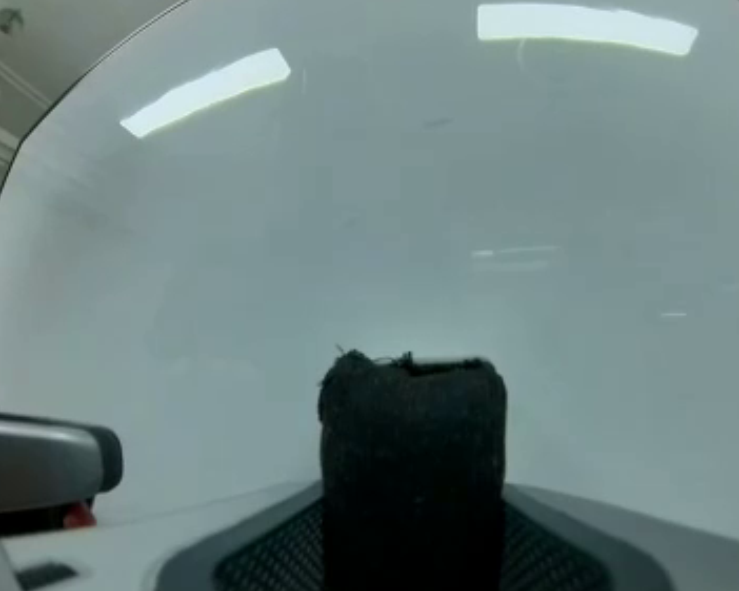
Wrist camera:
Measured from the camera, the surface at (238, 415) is 15.2 cm away.
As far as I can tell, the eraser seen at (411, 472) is 8.1 cm from the camera.
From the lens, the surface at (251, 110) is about 21.6 cm away.
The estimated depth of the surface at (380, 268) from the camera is 15.0 cm.
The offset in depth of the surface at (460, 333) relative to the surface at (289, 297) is -3.0 cm.
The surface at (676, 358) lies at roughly 9.7 cm from the camera.
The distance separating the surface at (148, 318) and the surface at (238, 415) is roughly 9.5 cm.
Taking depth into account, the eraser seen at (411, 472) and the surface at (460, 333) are 6.6 cm apart.
